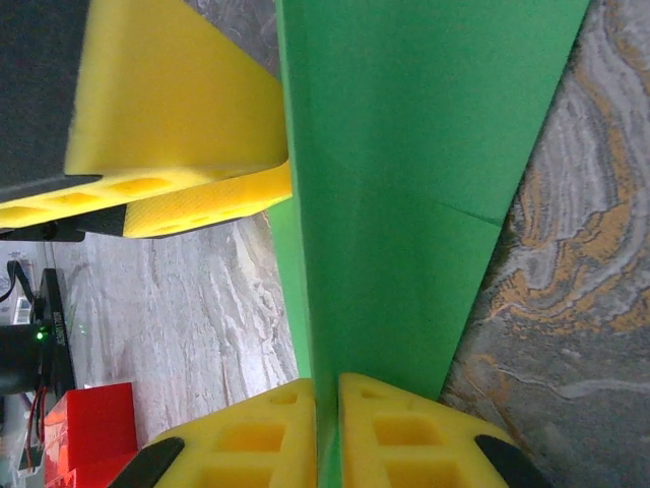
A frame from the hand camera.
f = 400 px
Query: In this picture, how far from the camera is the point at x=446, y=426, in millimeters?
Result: 66 millimeters
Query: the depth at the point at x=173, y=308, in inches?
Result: 7.5 inches
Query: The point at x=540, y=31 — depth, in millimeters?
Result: 73 millimeters
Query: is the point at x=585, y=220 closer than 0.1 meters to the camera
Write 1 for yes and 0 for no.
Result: 1
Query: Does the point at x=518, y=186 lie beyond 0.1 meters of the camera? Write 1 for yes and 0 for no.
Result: 0
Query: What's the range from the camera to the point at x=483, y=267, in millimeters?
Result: 78 millimeters
